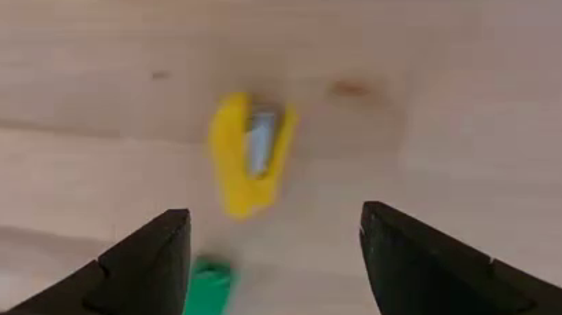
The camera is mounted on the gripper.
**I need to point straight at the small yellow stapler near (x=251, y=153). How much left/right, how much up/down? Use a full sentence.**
To center the small yellow stapler near (x=251, y=153) on the tool axis, the gripper moves 4 mm to the left and 4 mm up.

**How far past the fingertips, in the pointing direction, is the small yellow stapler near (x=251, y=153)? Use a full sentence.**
Along where the gripper points, the separation between its tips and the small yellow stapler near (x=251, y=153) is 35 mm.

